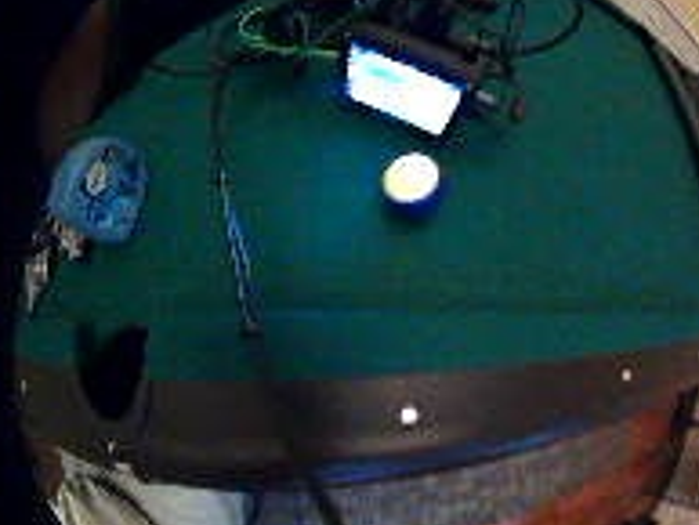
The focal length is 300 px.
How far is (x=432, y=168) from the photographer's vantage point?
244 millimetres

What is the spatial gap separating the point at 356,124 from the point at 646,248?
475mm

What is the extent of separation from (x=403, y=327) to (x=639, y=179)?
0.51 meters

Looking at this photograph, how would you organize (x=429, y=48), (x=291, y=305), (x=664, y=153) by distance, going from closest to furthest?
(x=429, y=48) < (x=291, y=305) < (x=664, y=153)

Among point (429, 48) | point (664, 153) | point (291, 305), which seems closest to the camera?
point (429, 48)

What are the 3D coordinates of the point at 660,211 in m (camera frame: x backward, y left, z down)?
(-0.321, -0.545, -0.120)

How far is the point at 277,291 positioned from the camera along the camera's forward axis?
10.54 inches

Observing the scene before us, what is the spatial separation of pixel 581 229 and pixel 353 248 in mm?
293

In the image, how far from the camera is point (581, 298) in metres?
0.28

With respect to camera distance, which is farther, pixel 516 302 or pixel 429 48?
pixel 516 302

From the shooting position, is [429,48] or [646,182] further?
[646,182]

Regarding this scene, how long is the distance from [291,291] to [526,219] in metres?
0.27

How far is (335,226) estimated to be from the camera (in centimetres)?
28.3

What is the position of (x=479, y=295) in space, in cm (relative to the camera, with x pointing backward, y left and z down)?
(-27.5, -12.9, 3.2)

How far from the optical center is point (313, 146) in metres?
0.30

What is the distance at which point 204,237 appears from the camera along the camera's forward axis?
0.28 metres

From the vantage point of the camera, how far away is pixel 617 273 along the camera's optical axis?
0.29 m

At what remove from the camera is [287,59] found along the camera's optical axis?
0.33m

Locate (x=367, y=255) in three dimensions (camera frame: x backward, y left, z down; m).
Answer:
(-0.279, -0.017, -0.007)

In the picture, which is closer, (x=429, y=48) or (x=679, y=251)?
(x=429, y=48)

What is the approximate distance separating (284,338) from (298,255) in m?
0.08

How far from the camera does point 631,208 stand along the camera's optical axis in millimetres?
317

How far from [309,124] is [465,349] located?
0.898 ft
